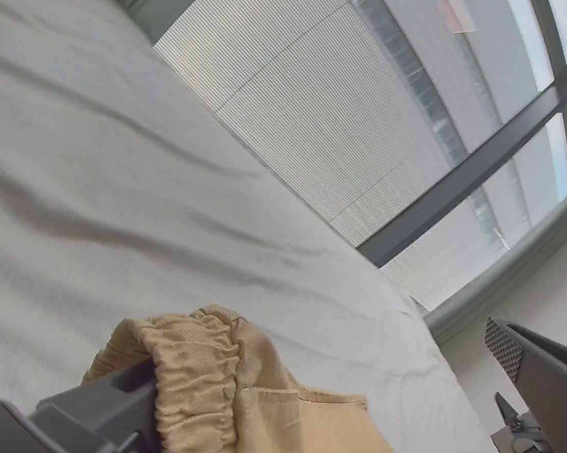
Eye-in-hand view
How much deeper does point (x=490, y=216) sit in the image than point (x=280, y=266)?
(A) 1014 mm
(B) 316 mm
(C) 687 mm
(D) 466 mm
=> C
Estimate the camera's range to point (x=412, y=377).
(A) 1231 mm
(B) 644 mm
=> B
Point (x=304, y=229) and point (x=397, y=213): how much farther off is the second one?
(A) 3625 mm
(B) 484 mm
(C) 947 mm
(D) 1853 mm
=> B
Please identify which of point (x=243, y=133) and point (x=540, y=297) is nearest the camera.
(A) point (x=540, y=297)
(B) point (x=243, y=133)
=> B
What's the 3D distance point (x=243, y=133) to point (x=280, y=266)?
(A) 398 mm
(B) 669 mm
=> B
